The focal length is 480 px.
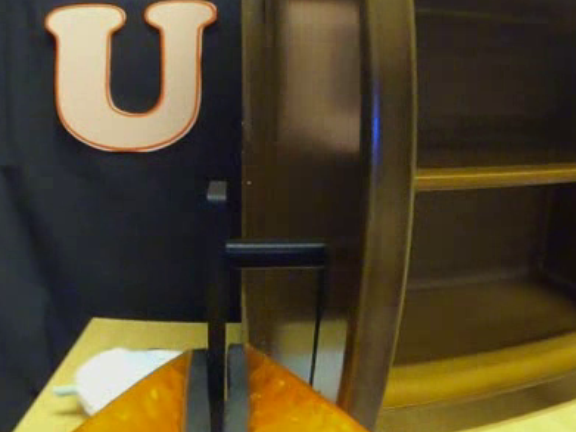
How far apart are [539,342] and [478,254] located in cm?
27.7

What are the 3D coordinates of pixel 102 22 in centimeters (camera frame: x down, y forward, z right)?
(-41.7, 78.2, -35.3)

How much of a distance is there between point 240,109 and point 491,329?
24.80 inches

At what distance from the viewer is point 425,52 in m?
0.689

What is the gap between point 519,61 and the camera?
2.318 ft

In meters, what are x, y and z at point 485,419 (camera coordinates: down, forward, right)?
(0.310, 0.529, 0.264)

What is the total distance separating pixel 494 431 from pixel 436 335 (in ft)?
0.632

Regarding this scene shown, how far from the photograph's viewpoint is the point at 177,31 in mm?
810

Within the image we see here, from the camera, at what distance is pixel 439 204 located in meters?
0.800

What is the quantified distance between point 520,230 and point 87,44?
36.60 inches

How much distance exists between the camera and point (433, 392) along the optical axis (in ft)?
1.501

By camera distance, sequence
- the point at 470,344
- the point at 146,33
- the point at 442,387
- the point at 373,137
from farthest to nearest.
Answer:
the point at 146,33, the point at 470,344, the point at 442,387, the point at 373,137

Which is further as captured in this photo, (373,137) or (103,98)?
(103,98)

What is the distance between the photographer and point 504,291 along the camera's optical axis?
30.82 inches

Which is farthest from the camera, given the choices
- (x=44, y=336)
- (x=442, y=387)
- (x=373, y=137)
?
(x=44, y=336)

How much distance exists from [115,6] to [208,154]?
1.257ft

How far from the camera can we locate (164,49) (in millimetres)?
818

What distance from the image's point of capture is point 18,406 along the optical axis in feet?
2.986

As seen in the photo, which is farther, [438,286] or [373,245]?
[438,286]

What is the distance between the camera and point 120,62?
81.6 centimetres

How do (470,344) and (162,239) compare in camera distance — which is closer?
(470,344)

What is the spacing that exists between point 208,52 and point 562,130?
2.254 feet

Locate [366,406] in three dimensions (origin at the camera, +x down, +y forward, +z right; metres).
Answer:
(0.070, 0.141, 0.027)
